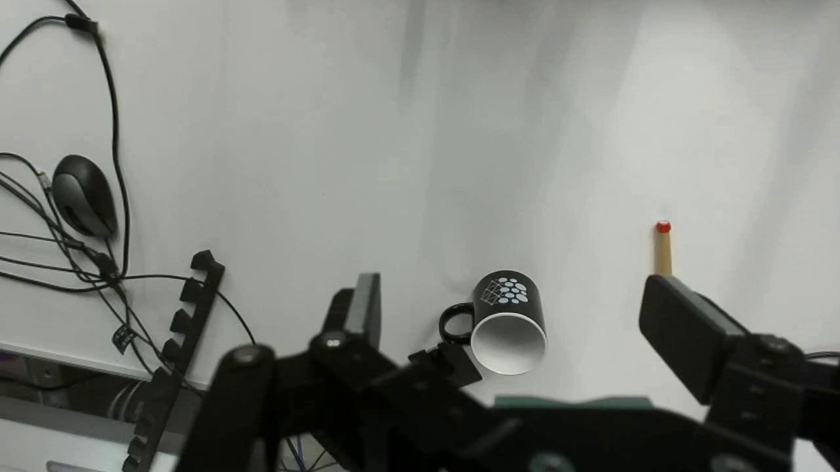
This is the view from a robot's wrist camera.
Length of the mouse, in cm? Number only.
11.3
Which is closer: the black toothed strip, the mouse?
mouse
Need depth of the mug from the camera. Use cm. Number only.
55.0
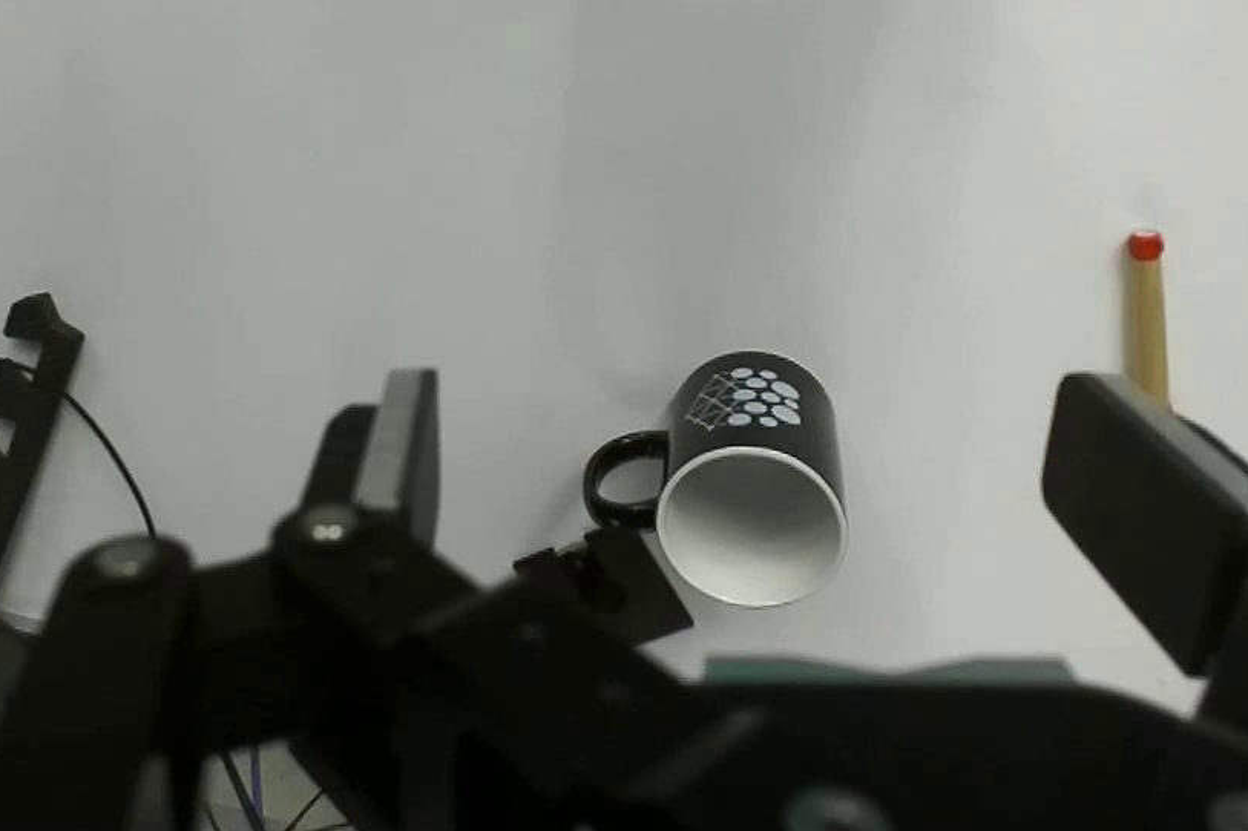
Need depth of the mug from the camera. Use cm. Number only.
52.0
